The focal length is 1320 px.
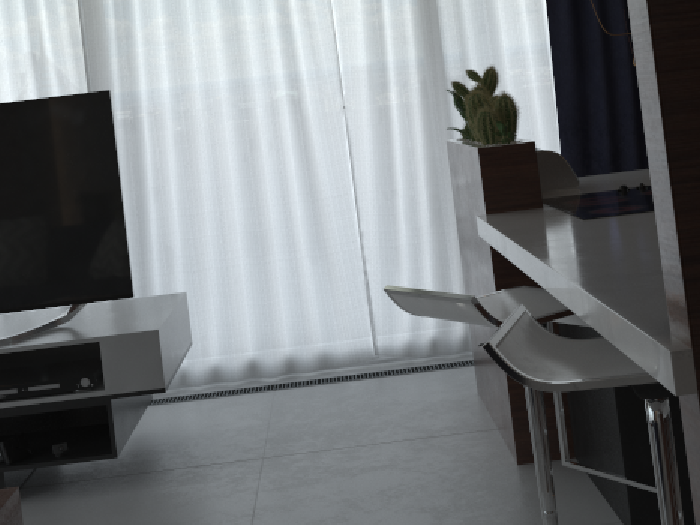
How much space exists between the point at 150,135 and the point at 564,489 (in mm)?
2688

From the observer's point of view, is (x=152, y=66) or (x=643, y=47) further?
(x=152, y=66)

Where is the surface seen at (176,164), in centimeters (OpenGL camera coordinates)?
(-76, 43, -581)

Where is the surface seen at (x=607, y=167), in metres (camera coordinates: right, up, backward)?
(1.11, 0.41, -5.75)

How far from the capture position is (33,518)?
422cm

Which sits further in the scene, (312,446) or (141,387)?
(312,446)

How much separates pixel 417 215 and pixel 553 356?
131 inches

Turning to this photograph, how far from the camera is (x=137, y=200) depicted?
5748mm

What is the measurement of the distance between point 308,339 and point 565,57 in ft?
5.44

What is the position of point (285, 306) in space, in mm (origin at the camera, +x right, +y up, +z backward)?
(-282, -188, -5885)

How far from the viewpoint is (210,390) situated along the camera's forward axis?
5.82 meters

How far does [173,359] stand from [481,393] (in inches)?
46.1

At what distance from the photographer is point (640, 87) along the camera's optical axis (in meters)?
1.88

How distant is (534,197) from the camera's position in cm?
406

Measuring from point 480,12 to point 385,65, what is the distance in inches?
18.6

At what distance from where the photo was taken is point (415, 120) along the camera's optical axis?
5808 mm

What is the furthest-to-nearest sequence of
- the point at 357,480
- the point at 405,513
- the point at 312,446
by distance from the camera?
1. the point at 312,446
2. the point at 357,480
3. the point at 405,513

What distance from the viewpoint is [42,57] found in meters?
5.72

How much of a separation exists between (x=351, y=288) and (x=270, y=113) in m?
0.84

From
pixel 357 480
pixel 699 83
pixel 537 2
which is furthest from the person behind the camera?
pixel 537 2

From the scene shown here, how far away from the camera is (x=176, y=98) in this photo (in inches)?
225

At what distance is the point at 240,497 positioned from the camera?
4.18 meters
